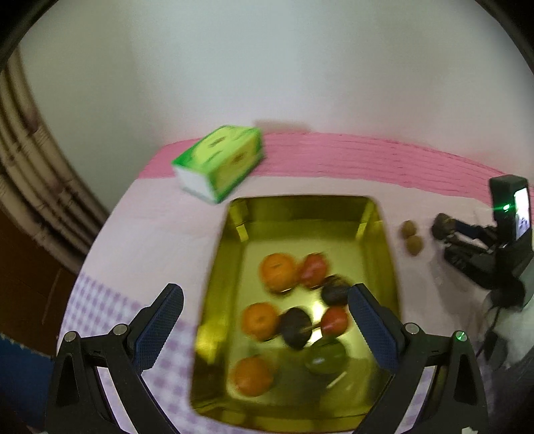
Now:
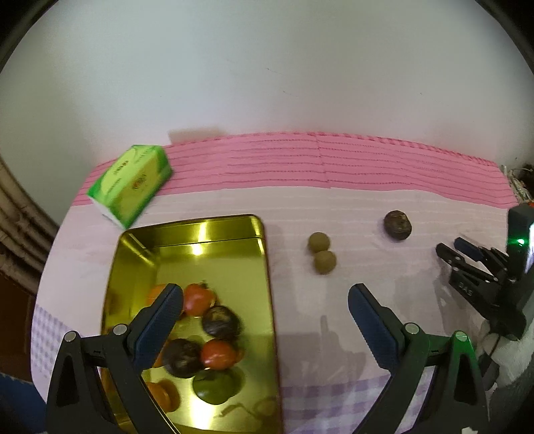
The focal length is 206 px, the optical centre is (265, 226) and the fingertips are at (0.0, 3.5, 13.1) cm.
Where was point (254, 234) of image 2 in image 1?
[360, 217]
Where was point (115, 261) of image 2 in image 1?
[226, 226]
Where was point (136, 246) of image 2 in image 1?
[246, 215]
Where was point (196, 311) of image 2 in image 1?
[314, 280]
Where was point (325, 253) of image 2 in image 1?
[414, 237]
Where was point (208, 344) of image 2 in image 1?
[330, 310]
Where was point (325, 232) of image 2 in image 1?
[414, 221]
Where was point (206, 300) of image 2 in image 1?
[323, 270]
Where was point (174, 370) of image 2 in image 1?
[295, 337]
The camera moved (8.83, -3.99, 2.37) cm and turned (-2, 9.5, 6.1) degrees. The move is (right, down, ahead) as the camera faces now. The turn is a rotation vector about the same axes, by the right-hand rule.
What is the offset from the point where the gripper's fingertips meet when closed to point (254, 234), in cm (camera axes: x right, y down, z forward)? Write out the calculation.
In image 1: (360, 217)
Lens distortion: too large to triangulate
Depth: about 22.8 cm
Right of the camera = (x - centre x) * depth / focal length = (254 - 265) * 22.8 / 206 = -1.2 cm
Down from the camera = (y - centre y) * depth / focal length = (234 - 226) * 22.8 / 206 = 0.9 cm
Offset = (right, down, depth) - fingertips = (-1.2, 0.9, 22.8) - (0.0, 3.5, 13.1) = (-1.2, -2.6, 9.7) cm
Between the fingers? no
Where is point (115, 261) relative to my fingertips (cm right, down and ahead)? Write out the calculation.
In image 1: (226, 226)
Lens distortion: too large to triangulate
Depth: about 18.3 cm
Right of the camera: about -16.8 cm
Down from the camera: about 3.9 cm
Offset = (right, down, depth) - fingertips = (-16.8, 3.9, 18.3) - (0.0, 3.5, 13.1) = (-16.8, 0.4, 5.2) cm
Between the fingers? no
